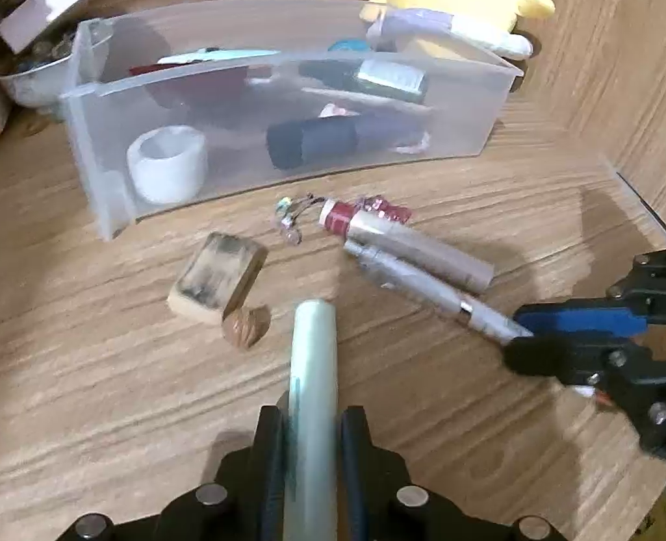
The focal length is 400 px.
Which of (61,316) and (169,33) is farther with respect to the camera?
(169,33)

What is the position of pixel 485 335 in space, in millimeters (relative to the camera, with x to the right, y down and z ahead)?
(66, 27, 164)

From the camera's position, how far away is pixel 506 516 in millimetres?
112

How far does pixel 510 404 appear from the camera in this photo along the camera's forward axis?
143mm

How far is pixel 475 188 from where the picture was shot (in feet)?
0.796

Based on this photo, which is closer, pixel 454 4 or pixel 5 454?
pixel 5 454

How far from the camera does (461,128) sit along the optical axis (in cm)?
24.2

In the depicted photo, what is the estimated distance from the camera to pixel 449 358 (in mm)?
154

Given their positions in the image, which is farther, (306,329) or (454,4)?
(454,4)

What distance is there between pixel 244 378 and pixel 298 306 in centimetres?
3.4

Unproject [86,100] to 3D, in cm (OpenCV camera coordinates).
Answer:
(-9.0, -6.7, 11.9)

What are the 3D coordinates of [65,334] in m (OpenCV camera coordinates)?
(-0.109, 0.023, 0.135)

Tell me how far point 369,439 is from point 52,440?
110mm

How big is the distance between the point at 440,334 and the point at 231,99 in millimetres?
134

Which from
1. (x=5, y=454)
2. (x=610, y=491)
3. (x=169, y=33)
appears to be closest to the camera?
(x=5, y=454)

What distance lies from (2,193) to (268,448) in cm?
23.9

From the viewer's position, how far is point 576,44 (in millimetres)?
317

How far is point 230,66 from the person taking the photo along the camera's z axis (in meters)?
0.143

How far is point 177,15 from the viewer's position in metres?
0.233

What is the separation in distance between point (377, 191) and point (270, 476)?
0.172 metres

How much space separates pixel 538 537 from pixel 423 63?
20.5 centimetres

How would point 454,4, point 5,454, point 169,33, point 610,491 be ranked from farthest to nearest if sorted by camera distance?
point 454,4
point 169,33
point 610,491
point 5,454

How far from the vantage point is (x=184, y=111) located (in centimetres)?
15.0
